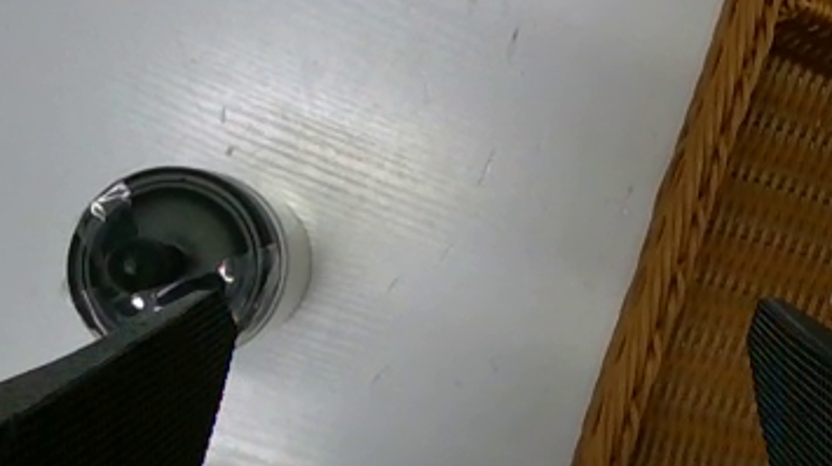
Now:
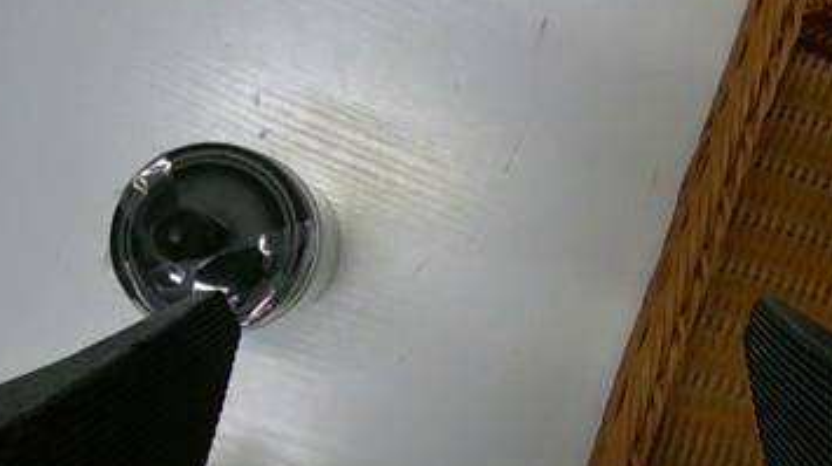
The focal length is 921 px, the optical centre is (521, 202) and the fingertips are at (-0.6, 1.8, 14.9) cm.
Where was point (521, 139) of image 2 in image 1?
[493, 151]
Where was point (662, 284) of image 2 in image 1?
[637, 298]
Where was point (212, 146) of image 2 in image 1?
[171, 170]
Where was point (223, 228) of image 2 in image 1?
[183, 254]
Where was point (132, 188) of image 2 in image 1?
[89, 214]
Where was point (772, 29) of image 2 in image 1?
[745, 37]
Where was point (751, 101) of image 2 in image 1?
[725, 111]
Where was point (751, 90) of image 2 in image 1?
[724, 99]
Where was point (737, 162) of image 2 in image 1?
[711, 174]
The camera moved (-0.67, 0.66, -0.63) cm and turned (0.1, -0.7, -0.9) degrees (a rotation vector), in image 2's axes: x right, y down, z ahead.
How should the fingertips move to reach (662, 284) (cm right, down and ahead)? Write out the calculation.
Same point in image 1: (637, 298)
Lens distortion: small
Without the rotation = (637, 298) rotated by (-0.1, 0.7, 0.9) degrees = (647, 302)
Disparity in y = 302 − 284 = 18 px
Pixels from centre = 302 − 202 = 100 px
Depth = (focal length × move down − pixels from centre × move ahead) / disparity = (921 × 0.66 − 100 × (-0.63)) / 18 = (607.86 − (-63)) / 18 = 670.86 / 18 = 37.3 cm
Right of the camera = (x − centre x) × depth / focal length = (662 − 521) × 37.3 / 921 = 5.7 cm
Down from the camera = (y − centre y) × depth / focal length = (284 − 202) × 37.3 / 921 = 3.3 cm
Offset = (right, down, depth) − fingertips = (5.7, 3.3, 37.3) − (-0.6, 1.8, 14.9) = (6.3, 1.5, 22.4) cm
Would closing now pinch that exact spot? no
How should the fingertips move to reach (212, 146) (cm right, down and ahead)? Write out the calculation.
Same point in image 1: (171, 170)
Lens distortion: small
Without the rotation = (171, 170) rotated by (-0.1, 0.7, 0.9) degrees = (184, 166)
Disparity in x = 184 − 212 = -28 px
Pixels from centre = 184 − 521 = -337 px
Depth = (focal length × move right − pixels from centre × move ahead) / disparity = (921 × (-0.67) − (-337) × (-0.63)) / (-28) = (-617.07 − 212.31) / (-28) = -829.38 / (-28) = 29.6 cm
Right of the camera = (x − centre x) × depth / focal length = (212 − 521) × 29.6 / 921 = -9.9 cm
Down from the camera = (y − centre y) × depth / focal length = (146 − 202) × 29.6 / 921 = -1.8 cm
Offset = (right, down, depth) − fingertips = (-9.9, -1.8, 29.6) − (-0.6, 1.8, 14.9) = (-9.3, -3.6, 14.7) cm
Would closing now pinch that exact spot? no
